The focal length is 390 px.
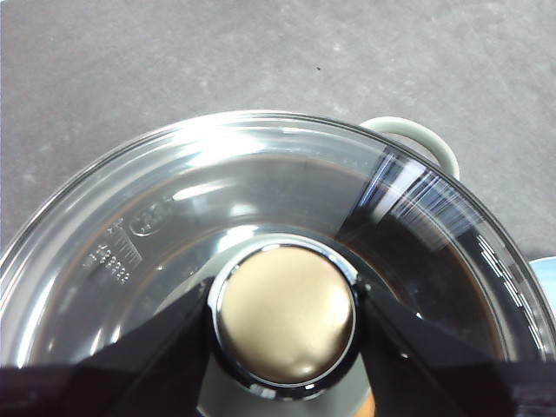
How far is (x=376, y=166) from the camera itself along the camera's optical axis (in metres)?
0.19

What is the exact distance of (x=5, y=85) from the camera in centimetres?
39.1

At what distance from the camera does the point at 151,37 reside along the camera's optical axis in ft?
1.43

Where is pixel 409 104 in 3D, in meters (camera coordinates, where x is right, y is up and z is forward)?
(0.131, 0.110, 0.416)

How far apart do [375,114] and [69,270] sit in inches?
12.82

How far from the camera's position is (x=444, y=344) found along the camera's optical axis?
0.09 metres

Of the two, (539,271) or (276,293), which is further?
(539,271)

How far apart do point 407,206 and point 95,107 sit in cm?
32.7

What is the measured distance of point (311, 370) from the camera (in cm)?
10.1

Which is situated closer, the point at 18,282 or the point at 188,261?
the point at 18,282

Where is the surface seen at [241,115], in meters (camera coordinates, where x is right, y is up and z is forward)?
(-0.019, 0.042, 0.180)

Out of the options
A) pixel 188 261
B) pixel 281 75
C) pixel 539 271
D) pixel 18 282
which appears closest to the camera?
pixel 18 282

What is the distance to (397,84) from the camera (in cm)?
42.8

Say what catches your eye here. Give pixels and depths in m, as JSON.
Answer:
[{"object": "steamer side handle", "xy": [418, 140], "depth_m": 0.249}]

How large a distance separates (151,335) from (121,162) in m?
0.10

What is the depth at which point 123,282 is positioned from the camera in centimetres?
18.6

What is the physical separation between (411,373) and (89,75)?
0.42 meters

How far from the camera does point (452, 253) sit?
184mm
